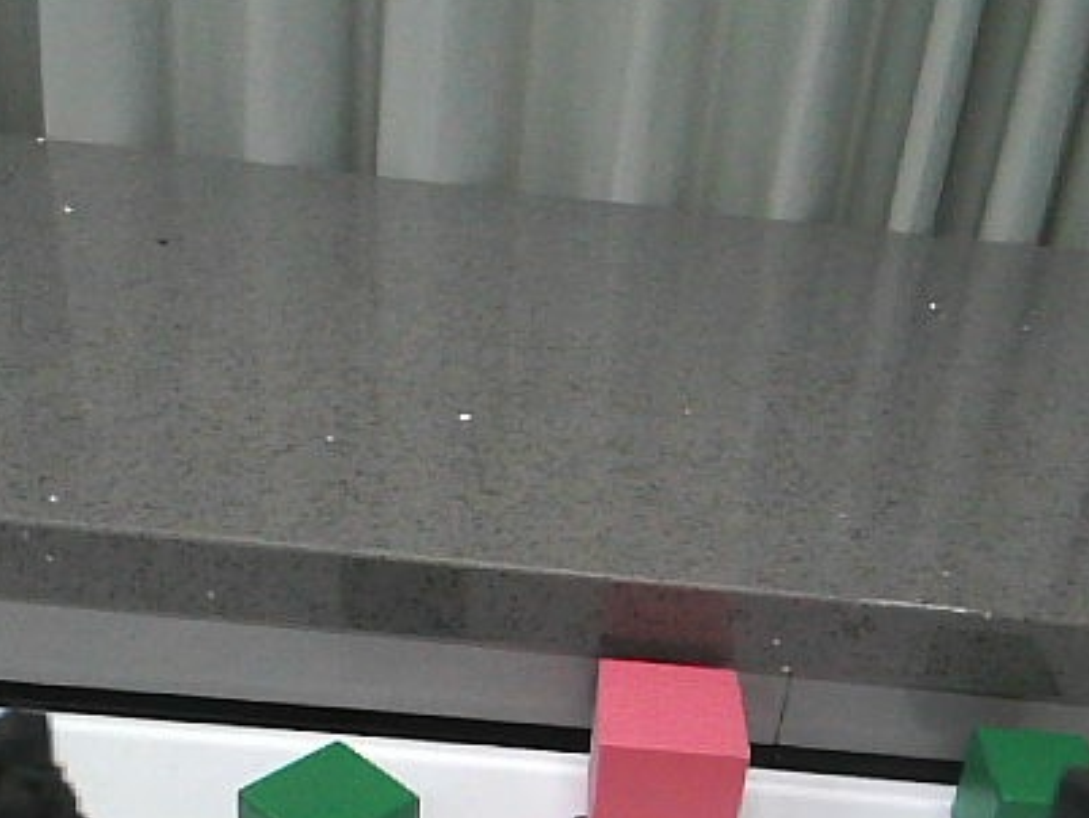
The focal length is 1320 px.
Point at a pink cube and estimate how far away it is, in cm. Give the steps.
Pixel: (673, 721)
Edges: (591, 759), (744, 772)
Apparent size = √((744 - 591)² + (772 - 759)²) = 154 px
Real size ≈ 6.0 cm
Distance from the camera = focal length · real size / apparent size = 1320 · 6.0 / 154 = 51.4 cm
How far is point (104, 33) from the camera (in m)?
1.06
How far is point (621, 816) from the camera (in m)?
0.53
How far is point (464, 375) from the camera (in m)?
0.74
